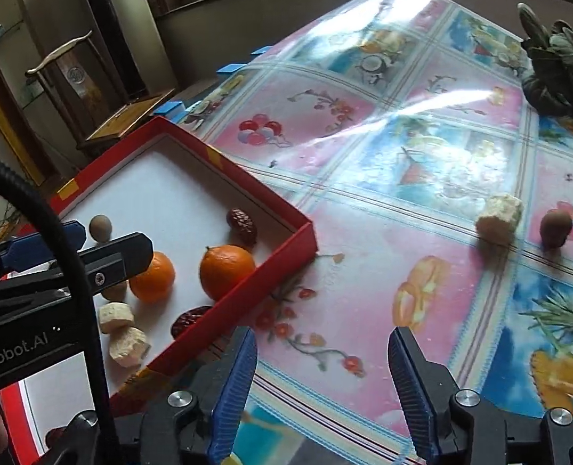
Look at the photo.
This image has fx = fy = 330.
Operator: distance from camera to the pale chunk near 500,218?
Robot: 6.5 inches.
Operator: distance from camera to the small brown fruit near 555,227?
Robot: 6.1 inches.
Operator: distance from camera to point 160,255?
Robot: 8.0 inches.
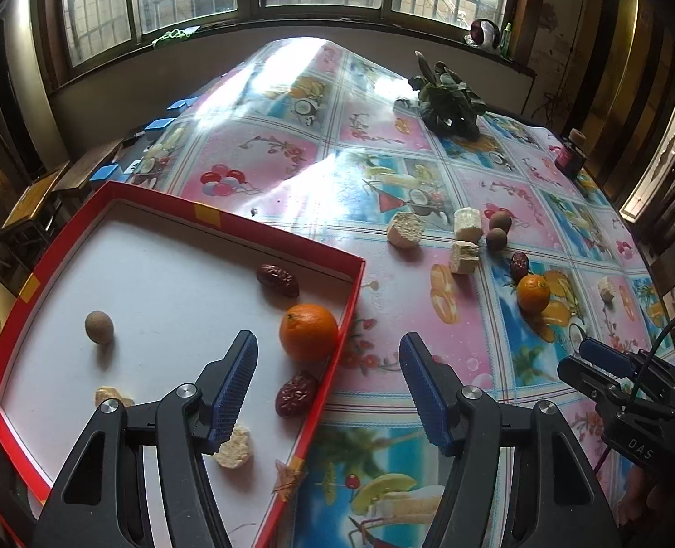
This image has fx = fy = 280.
Operator: distance from camera to the orange near 308,332?
Robot: 5.7 inches.
Operator: distance from camera to point 527,117?
Robot: 42.1 inches.
Operator: distance from camera to the red tray near 104,229?
Robot: 7.7 inches.
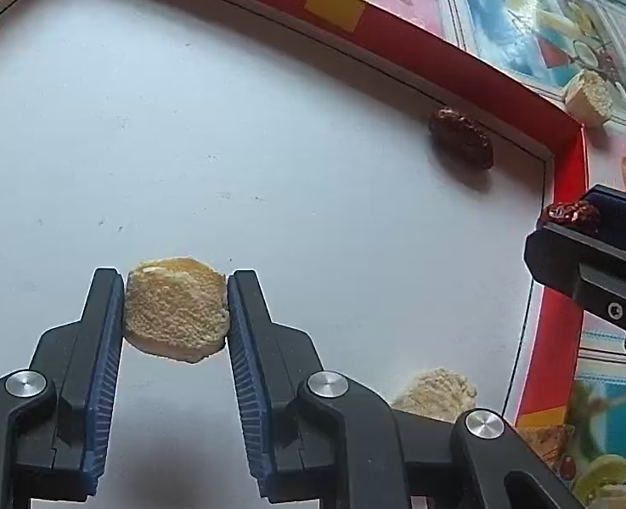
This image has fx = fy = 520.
Operator: distance from camera to the red tray near 316,9?
Robot: 8.3 inches.
Operator: distance from camera to the pale slice near 176,311?
Robot: 4.6 inches.
Operator: distance from camera to point 566,473?
Robot: 6.7 inches.
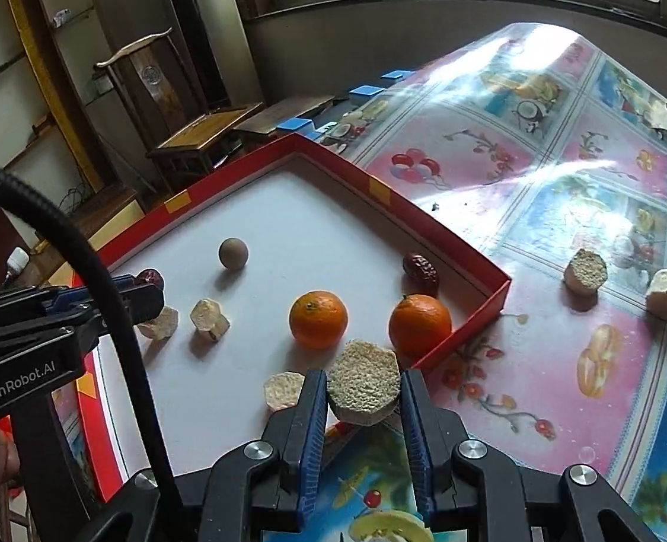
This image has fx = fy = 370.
Operator: distance from camera to the tablecloth near 621,389?
Robot: 6.0 inches.
Operator: distance from camera to point 330,491?
Robot: 6.3 inches.
Operator: distance from camera to point 455,503?
Robot: 2.4 inches.
